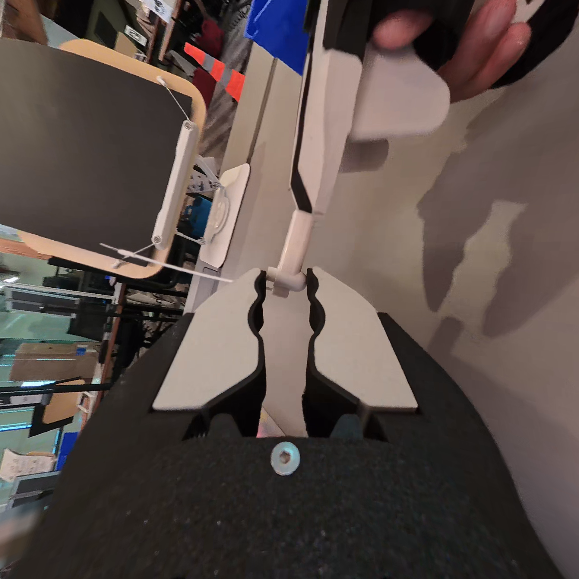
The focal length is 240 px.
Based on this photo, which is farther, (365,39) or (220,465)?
(365,39)

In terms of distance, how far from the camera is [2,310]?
14.829 ft

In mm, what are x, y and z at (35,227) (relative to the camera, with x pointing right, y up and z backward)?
(-409, 100, -391)

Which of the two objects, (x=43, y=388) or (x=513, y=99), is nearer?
(x=513, y=99)

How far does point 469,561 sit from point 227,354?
65mm

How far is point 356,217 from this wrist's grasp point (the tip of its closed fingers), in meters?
0.152

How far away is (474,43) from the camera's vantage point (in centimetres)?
10.9

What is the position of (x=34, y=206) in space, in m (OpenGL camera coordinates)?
(-0.410, 0.134, -0.391)

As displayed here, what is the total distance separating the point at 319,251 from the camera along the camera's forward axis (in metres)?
0.294

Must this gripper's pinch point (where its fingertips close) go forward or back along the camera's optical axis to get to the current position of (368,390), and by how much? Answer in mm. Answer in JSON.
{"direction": "back", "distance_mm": 77}

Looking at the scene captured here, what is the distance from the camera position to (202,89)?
3610mm

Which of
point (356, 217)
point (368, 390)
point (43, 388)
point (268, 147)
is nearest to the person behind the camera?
point (368, 390)

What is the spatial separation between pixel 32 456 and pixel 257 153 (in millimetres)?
3580

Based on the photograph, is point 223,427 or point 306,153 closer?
point 223,427

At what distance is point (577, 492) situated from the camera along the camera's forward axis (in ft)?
0.390

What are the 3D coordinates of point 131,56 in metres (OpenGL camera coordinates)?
(-2.090, 3.094, -3.222)

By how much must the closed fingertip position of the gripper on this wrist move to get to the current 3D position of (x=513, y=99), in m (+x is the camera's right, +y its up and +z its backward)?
(0.158, 0.124, -0.028)

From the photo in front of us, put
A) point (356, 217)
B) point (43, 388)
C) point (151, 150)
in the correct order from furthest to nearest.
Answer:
point (43, 388), point (151, 150), point (356, 217)

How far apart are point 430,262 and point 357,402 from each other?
0.167 m

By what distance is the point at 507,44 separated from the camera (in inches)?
4.33

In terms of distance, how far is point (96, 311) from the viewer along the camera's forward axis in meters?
1.834

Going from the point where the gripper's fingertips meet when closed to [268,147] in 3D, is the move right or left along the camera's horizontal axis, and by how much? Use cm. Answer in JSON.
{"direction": "left", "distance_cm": 3.8}

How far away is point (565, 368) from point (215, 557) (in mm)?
183

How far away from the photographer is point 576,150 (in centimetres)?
14.2

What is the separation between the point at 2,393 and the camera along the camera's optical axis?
0.693m

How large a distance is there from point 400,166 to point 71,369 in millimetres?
6145

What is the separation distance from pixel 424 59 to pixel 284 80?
1.513 feet
